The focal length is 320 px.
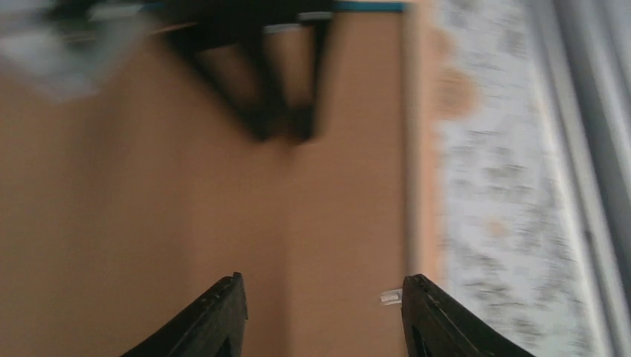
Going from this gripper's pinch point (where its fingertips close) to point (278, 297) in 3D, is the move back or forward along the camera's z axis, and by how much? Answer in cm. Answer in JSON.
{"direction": "forward", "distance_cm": 9.6}

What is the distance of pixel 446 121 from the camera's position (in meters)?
0.22

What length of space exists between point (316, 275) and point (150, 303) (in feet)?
0.34

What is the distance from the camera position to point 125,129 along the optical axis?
0.741ft

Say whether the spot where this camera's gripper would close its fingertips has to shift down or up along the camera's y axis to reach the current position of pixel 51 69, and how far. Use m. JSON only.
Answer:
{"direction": "up", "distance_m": 0.068}

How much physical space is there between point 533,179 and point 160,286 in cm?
24.7

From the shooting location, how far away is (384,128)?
0.21m

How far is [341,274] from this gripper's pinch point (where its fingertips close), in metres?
0.10

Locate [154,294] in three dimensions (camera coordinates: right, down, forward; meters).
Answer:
(-0.101, 0.073, 0.199)

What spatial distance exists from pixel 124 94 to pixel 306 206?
6.22 inches

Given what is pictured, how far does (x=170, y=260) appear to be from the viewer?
203 mm

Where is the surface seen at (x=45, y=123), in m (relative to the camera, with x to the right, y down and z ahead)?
(-0.199, -0.040, 0.233)

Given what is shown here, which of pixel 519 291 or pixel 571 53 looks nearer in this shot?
pixel 519 291

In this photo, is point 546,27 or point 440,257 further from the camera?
point 546,27

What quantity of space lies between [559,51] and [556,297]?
165mm

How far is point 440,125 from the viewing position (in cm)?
21.7

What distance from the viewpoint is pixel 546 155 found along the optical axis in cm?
20.8

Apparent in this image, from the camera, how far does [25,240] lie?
0.21m

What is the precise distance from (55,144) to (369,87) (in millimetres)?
227

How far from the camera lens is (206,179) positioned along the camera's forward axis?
21.3 cm

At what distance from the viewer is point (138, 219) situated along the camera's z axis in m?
0.21

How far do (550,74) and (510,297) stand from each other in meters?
0.15

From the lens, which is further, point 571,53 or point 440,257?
point 571,53

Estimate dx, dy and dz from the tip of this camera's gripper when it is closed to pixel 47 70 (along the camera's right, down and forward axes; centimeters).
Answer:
(-8.5, -6.8, 0.3)

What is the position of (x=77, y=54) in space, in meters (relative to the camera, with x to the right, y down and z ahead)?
(-0.079, -0.040, 0.104)
